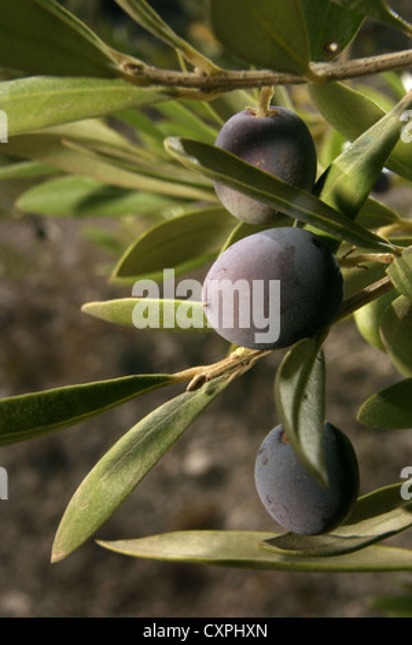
Q1. Give me the range from the camera to the dark purple olive located at x=273, y=288.
A) 10.5 in
B) 4.0 in
C) 6.4 in
D) 17.1 in
A1. C

Q2. please estimate depth for the green leaf located at x=271, y=190
A) 2.2 in
B) 6.4 in
C) 3.7 in
A2. B

Q3. Which is the more distant of the point at x=14, y=15 and the ripening olive located at x=267, y=154?
A) the point at x=14, y=15
B) the ripening olive located at x=267, y=154
A3. B

Q4. How far into the scene is the olive leaf located at x=128, y=465, counting from the camera?
A) 7.3 in
B) 3.4 in
C) 1.6 in
A4. A

Q5. Is the point at x=28, y=421 at less than 13 in from the camera?
A) Yes
B) No
A5. A

Q6. Estimate, in the real 3D scene, the distance from the point at x=203, y=159 to the green leaf located at x=271, y=190.
A) 0.5 in
B) 1.0 in
A6. A

Q7. Where along the depth axis is the point at x=131, y=454, counting from the camera?
A) 4.7 in
B) 7.4 in
C) 3.0 in
D) 11.6 in
A7. B

